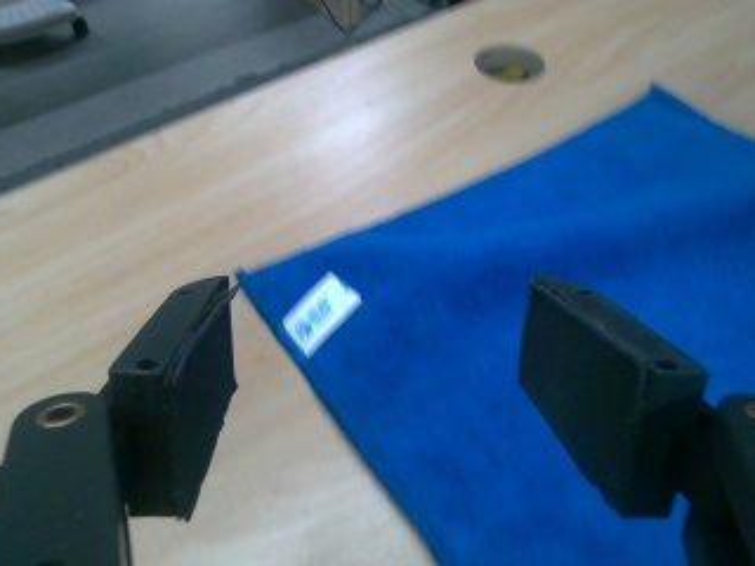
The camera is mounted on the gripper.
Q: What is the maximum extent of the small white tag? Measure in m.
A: 0.034 m.
